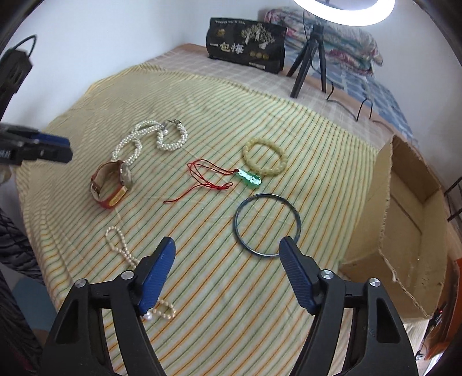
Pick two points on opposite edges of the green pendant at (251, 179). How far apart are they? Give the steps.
Real size ≈ 2.8 cm
Endpoints: (237, 174), (260, 183)
Size in the image = √((260 - 237)² + (183 - 174)²) = 25 px
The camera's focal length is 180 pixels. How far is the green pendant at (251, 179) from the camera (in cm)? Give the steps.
Depth = focal length × real size / size in the image = 180 × 2.8 / 25 = 20.2 cm
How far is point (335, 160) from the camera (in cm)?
22.6
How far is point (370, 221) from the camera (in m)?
0.135
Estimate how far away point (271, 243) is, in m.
0.163
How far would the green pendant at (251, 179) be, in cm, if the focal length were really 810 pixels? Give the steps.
Depth = focal length × real size / size in the image = 810 × 2.8 / 25 = 90.7 cm
